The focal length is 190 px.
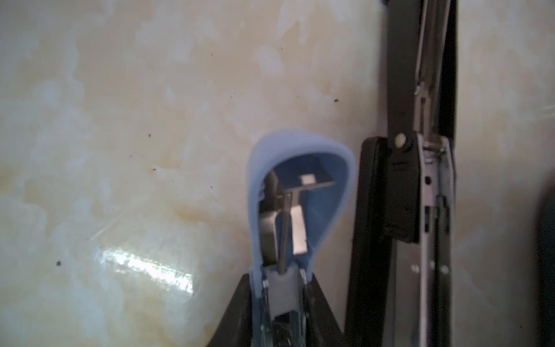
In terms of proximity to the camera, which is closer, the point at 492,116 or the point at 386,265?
the point at 386,265

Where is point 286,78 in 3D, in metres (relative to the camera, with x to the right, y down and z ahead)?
(0.006, -0.048, 0.105)

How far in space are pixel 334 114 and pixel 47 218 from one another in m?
0.147

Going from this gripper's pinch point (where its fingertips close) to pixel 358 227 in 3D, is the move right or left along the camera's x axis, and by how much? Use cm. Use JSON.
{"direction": "right", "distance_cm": 4.6}

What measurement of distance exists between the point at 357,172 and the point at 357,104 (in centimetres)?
3.6

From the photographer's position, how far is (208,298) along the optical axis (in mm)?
96

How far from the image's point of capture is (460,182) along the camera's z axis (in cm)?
11.8

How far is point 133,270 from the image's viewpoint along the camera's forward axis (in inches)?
3.63

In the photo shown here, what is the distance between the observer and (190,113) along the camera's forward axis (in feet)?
0.321

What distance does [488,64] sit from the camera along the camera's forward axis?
123 millimetres

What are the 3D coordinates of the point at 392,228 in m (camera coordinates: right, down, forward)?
(0.054, 0.024, 0.090)

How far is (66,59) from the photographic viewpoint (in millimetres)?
91

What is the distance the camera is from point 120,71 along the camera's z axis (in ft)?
0.309

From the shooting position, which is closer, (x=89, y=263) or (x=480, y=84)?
(x=89, y=263)

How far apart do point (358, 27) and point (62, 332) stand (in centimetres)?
20.6

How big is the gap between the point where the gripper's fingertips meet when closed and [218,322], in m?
0.033

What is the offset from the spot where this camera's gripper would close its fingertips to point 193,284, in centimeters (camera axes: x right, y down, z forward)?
(-4.0, 0.1, 0.1)

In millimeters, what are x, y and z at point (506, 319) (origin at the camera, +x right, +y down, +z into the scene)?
(141, 83, 118)

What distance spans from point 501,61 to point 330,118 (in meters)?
0.121

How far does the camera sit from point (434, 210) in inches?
3.22

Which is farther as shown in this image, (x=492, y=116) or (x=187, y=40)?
(x=492, y=116)

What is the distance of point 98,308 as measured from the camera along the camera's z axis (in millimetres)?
90

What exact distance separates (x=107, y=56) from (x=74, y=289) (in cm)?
10.3

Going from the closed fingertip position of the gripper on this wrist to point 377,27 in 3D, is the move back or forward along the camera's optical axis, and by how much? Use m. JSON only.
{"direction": "forward", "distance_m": 0.019}

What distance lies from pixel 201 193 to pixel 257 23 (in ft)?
0.292
